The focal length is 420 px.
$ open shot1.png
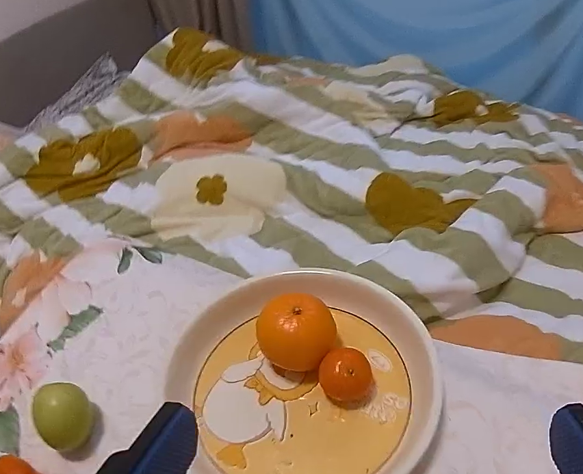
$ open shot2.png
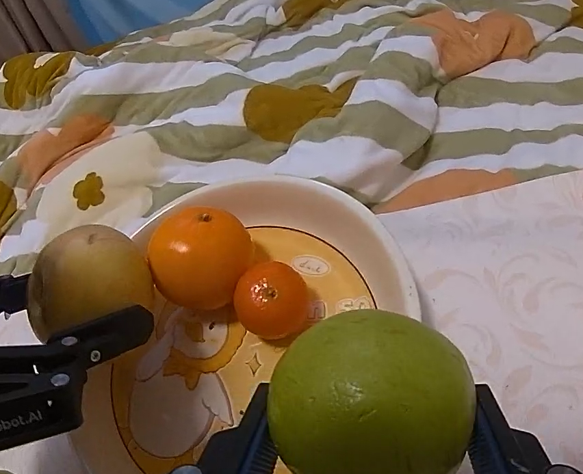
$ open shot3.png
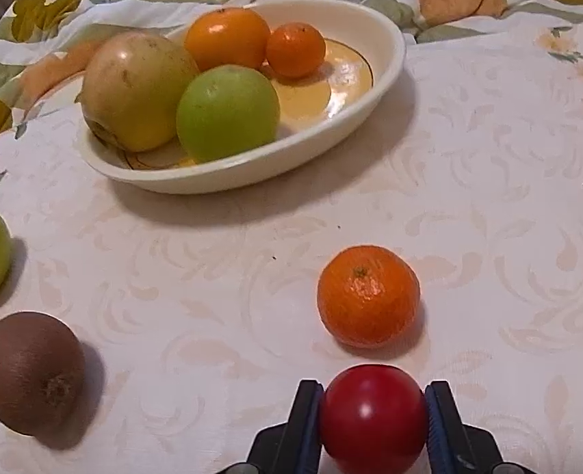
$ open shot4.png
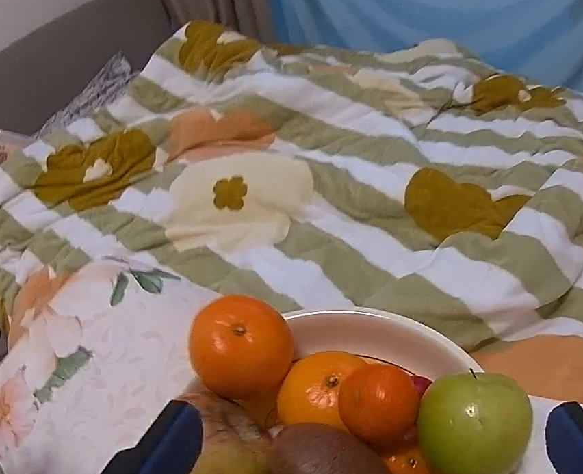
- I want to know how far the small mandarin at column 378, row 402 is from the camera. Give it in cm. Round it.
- 17 cm
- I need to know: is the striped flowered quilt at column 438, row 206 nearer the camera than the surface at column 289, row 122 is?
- Yes
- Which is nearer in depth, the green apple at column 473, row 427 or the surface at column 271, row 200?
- The green apple at column 473, row 427
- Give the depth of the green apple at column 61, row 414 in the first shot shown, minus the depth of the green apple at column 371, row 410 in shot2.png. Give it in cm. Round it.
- 19 cm
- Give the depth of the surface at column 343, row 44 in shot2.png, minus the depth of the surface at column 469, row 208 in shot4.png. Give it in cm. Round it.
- 19 cm
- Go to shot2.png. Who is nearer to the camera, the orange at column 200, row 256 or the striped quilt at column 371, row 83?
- The orange
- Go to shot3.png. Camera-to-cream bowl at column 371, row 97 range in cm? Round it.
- 19 cm
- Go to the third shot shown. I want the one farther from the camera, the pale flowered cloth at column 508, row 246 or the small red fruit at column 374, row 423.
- The pale flowered cloth
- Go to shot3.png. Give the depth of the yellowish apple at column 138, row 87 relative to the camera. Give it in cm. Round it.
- 20 cm
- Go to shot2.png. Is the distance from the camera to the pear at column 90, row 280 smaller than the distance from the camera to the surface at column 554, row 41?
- Yes
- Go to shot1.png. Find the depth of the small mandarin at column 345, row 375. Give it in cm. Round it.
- 27 cm
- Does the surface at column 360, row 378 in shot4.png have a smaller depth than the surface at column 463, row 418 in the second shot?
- No
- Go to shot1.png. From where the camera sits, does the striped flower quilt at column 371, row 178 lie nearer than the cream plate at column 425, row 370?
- No
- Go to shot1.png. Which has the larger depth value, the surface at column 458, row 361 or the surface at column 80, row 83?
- The surface at column 80, row 83
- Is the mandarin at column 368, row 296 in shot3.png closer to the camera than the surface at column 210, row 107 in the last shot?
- Yes
